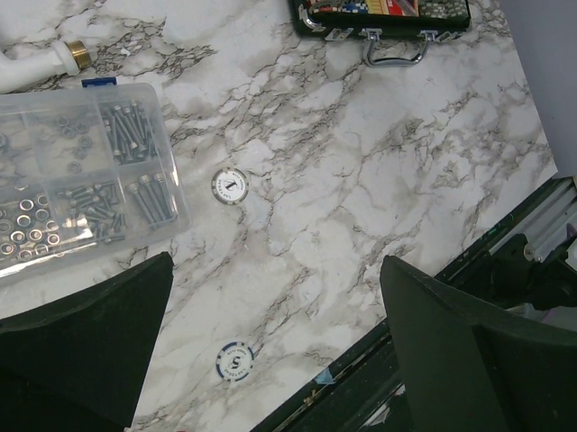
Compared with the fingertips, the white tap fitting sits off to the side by eighteen centimetres left.
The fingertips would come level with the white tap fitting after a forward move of twenty-one centimetres.
